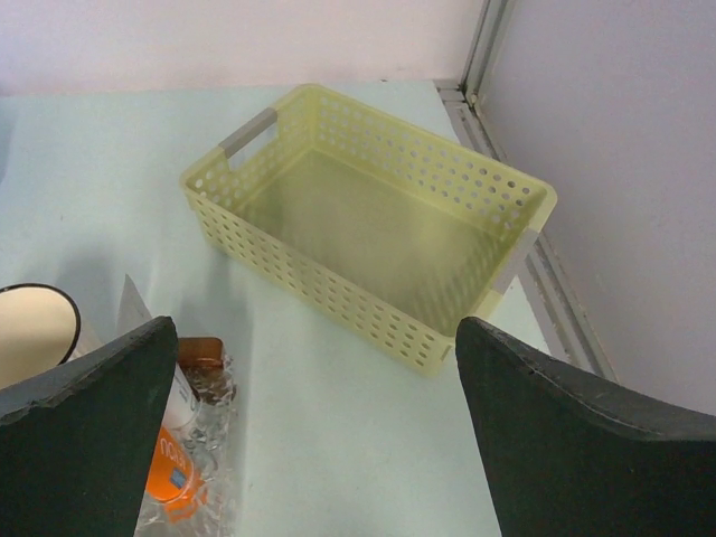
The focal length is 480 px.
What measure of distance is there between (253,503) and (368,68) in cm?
59.6

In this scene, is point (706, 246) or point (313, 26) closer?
point (706, 246)

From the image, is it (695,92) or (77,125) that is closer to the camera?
(695,92)

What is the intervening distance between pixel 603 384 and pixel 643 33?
45.1cm

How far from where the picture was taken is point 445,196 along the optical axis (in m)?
0.528

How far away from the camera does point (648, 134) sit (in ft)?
1.429

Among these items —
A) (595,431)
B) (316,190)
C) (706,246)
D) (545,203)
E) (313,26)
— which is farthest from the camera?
(313,26)

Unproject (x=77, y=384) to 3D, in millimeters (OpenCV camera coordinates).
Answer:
(-53, 22, 86)

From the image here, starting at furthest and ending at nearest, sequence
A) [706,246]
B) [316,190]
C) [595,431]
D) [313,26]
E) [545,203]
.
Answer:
1. [313,26]
2. [316,190]
3. [545,203]
4. [706,246]
5. [595,431]

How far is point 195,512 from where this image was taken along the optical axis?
326 millimetres

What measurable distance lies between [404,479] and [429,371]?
8.6 cm

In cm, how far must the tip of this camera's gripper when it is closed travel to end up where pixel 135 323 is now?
13.5

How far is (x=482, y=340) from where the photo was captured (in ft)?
0.423

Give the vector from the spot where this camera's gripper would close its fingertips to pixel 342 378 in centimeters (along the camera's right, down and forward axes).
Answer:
(0.0, 7.6, 26.1)

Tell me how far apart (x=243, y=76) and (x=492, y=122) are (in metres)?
0.362

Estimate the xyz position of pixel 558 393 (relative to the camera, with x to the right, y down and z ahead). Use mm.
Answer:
(36, 23, 90)

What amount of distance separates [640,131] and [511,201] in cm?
12.0

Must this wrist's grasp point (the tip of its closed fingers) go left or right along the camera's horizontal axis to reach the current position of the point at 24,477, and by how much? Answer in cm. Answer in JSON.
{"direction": "left", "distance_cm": 3.6}

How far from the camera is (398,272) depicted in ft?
1.580

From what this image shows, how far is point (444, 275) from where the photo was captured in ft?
1.588

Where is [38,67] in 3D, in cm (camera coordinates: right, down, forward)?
(-43.5, -27.4, 61.4)

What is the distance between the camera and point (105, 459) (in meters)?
0.095

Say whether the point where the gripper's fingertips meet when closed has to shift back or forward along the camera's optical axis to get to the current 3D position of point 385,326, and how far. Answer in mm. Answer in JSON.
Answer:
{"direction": "forward", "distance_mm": 240}

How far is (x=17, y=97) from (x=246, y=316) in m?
0.476

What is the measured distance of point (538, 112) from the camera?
1.940ft

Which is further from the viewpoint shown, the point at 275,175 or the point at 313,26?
the point at 313,26

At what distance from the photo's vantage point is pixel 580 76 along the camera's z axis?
517mm
